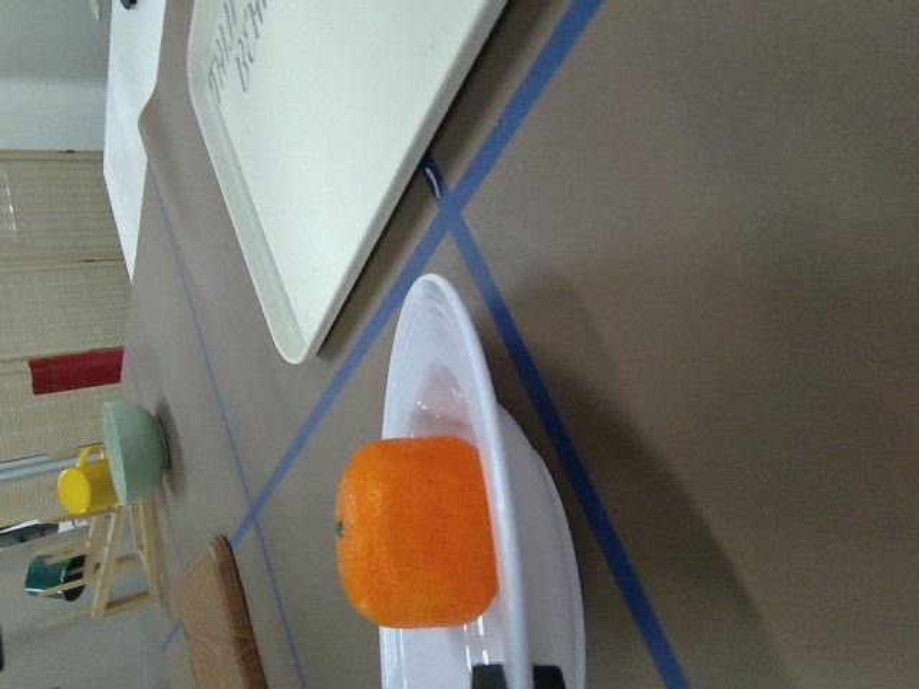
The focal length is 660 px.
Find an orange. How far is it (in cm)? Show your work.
Position in the image: (417, 551)
Endpoints: (407, 438), (421, 627)
Size in pixels = sqrt((421 - 407)^2 + (627 - 438)^2) = 190 px
Physical size: about 6.3 cm
Distance from the camera = focal length * physical size / size in pixels = 660 * 6.3 / 190 = 21.9 cm
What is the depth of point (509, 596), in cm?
15.2
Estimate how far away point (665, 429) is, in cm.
19.4
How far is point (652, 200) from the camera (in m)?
0.188
